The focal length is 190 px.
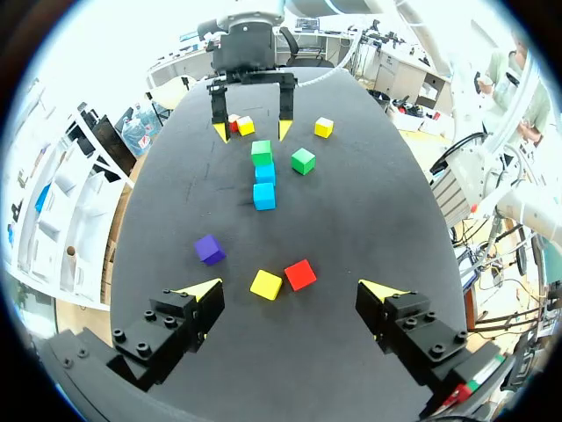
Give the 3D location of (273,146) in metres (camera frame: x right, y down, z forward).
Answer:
(-0.033, -0.141, 0.361)

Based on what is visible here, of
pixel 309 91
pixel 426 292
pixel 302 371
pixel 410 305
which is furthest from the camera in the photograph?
pixel 309 91

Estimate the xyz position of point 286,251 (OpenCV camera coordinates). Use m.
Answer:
(-0.004, 0.053, 0.261)

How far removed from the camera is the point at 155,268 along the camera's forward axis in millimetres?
246

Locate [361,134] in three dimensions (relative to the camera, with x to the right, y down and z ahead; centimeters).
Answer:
(16.8, -18.9, 37.9)

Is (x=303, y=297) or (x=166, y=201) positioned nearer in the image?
(x=303, y=297)

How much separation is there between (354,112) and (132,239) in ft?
1.994

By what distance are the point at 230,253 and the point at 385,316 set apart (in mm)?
234

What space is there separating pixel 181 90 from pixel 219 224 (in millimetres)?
1592

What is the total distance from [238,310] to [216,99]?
12.29 inches

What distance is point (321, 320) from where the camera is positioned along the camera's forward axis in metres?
0.215

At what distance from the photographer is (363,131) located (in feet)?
1.262

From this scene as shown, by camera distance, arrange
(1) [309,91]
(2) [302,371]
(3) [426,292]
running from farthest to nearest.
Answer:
(1) [309,91] → (3) [426,292] → (2) [302,371]

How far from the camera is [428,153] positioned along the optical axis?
143.5cm

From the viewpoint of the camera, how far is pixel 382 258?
9.86 inches

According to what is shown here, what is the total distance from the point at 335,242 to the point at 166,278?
27.6cm

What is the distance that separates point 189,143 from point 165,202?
0.169 metres

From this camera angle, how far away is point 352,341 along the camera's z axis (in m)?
0.198

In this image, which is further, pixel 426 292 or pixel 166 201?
pixel 166 201

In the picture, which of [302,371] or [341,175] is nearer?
[302,371]

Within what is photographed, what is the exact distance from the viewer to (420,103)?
1464mm

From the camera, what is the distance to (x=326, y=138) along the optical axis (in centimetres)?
37.0

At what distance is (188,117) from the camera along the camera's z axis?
445 mm
